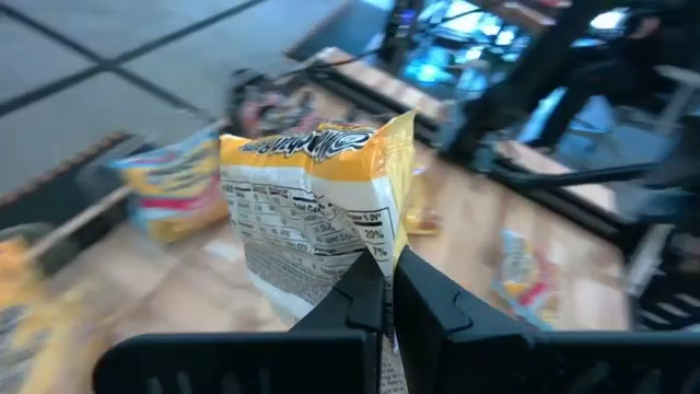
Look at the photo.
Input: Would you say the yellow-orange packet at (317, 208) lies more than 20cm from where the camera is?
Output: No.
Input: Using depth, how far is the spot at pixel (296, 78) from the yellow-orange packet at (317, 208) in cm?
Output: 68.4
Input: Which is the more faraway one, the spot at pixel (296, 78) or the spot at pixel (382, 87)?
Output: spot at pixel (382, 87)
